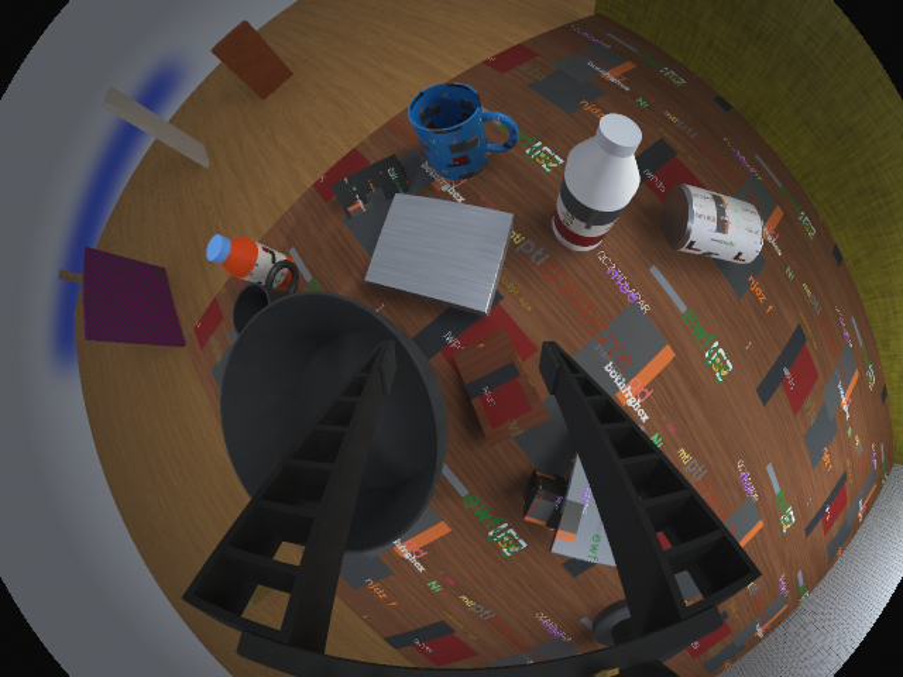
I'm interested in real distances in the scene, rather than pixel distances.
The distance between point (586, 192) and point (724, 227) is 17.4 centimeters.
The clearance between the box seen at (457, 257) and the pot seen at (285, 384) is 3.6 centimeters.
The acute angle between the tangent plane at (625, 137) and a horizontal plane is 0°.
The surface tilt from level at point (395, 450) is 0°.
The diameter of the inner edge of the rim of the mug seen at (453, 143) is 6.9 centimeters.
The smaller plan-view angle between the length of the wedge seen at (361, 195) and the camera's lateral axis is 19°.
